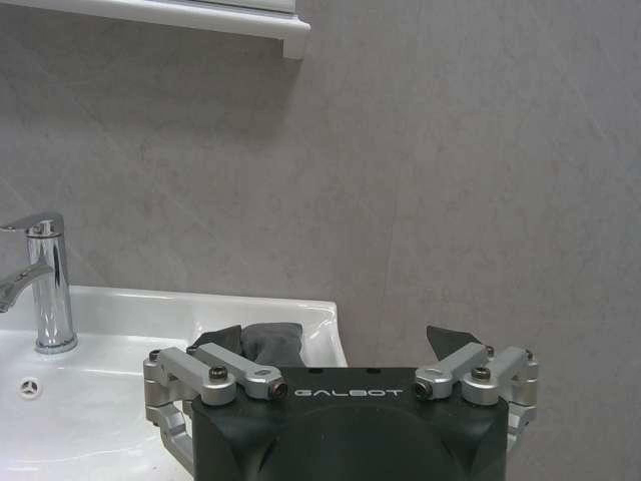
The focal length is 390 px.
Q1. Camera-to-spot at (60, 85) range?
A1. Roughly 0.544 meters from the viewpoint.

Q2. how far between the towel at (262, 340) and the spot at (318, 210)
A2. The distance is about 0.217 meters.

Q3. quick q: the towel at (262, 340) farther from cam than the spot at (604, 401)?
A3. Nope

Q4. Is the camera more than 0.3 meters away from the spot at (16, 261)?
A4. Yep

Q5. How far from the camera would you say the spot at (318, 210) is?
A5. About 0.613 meters.

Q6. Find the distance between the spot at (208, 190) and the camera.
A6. About 0.592 meters from the camera.

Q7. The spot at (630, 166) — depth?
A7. Estimated at 0.640 meters.

